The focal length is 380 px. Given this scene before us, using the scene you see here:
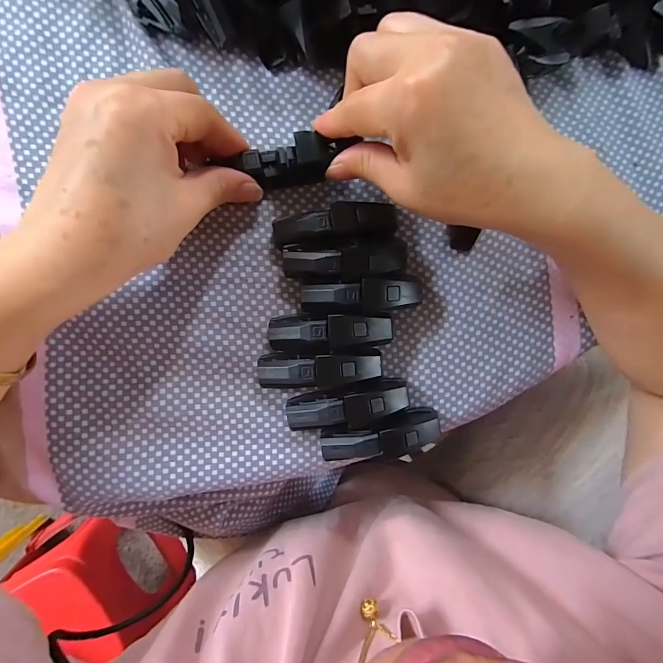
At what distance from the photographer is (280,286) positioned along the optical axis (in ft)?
0.749

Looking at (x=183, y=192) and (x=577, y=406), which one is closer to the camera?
(x=183, y=192)

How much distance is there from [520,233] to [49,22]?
11.17 inches

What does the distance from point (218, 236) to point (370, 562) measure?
0.231 m

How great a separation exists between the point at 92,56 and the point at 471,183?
0.745 feet

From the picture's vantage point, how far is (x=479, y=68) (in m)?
0.150

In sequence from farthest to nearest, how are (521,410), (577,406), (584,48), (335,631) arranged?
1. (521,410)
2. (577,406)
3. (584,48)
4. (335,631)

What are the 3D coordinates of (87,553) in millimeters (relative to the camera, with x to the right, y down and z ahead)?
(-472, 429, 728)

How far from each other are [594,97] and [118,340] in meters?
0.336

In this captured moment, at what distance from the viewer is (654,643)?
16.7 cm

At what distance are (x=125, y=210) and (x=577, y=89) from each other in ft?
0.925

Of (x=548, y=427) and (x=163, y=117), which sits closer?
(x=163, y=117)

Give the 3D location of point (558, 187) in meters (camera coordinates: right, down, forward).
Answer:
(0.095, -0.060, 0.158)

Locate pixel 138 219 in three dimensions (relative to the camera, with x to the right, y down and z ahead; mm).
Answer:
(-80, -47, 157)

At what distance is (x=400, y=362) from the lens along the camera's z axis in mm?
237

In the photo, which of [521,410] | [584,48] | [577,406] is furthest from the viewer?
[521,410]

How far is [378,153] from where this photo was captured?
19.0 cm

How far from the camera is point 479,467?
1.354ft

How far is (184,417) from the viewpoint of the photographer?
0.724 ft

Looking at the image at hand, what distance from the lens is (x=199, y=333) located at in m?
0.221

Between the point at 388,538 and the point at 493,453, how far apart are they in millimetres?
189

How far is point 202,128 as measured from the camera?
177 millimetres

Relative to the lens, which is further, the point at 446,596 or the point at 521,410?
the point at 521,410
